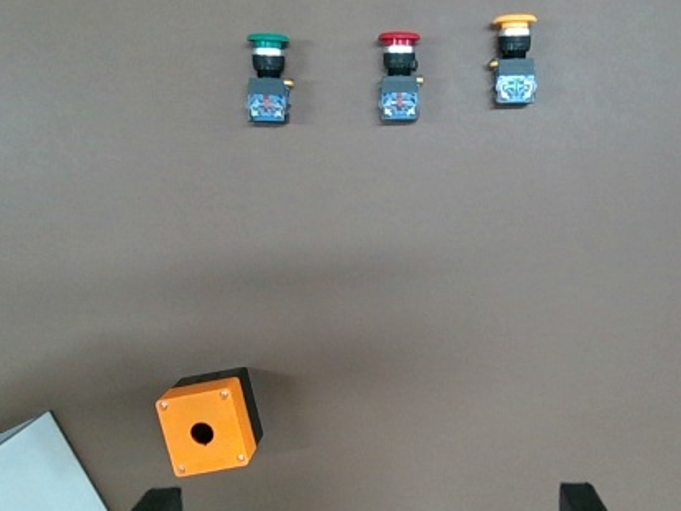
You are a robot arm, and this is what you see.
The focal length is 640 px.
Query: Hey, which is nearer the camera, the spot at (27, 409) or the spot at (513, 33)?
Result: the spot at (513, 33)
